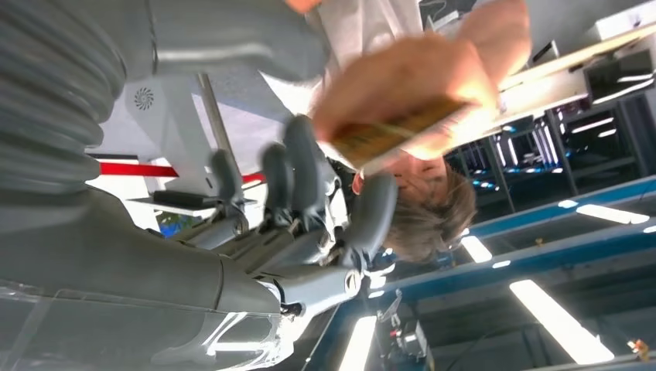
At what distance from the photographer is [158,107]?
132.5cm

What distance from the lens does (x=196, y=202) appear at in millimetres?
1253
